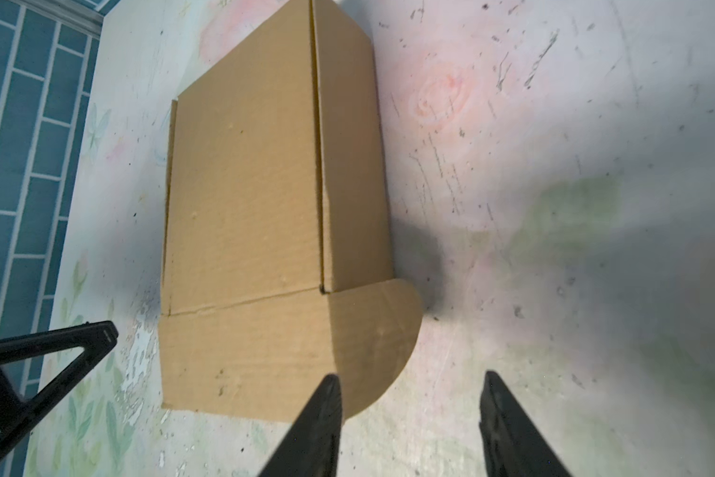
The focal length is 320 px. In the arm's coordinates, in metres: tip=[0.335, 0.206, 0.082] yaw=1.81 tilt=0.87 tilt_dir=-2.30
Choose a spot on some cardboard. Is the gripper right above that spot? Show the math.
Cardboard: at (286, 304)
Where the gripper would land: (482, 349)
Offset right in the picture ~ -0.068 m
Offset up in the picture ~ 0.020 m
Picture right, in the arm's axes = (cos(yaw), sin(yaw)) = (cos(1.81), sin(1.81)) = (-0.237, 0.972)
Picture up, in the arm's axes = (-sin(yaw), cos(yaw)) = (-0.972, -0.237)
Move = offset right * picture right + offset up * picture up = -0.068 * (-0.237, 0.972) + 0.020 * (-0.972, -0.237) = (-0.003, -0.071) m
New position = tip + move = (0.335, 0.206) + (-0.003, -0.071) = (0.332, 0.135) m
Length of the move = sqrt((-0.003)**2 + (-0.071)**2) = 0.071 m
Lined up (within 0.02 m)? 0.071 >= 0.02, so no
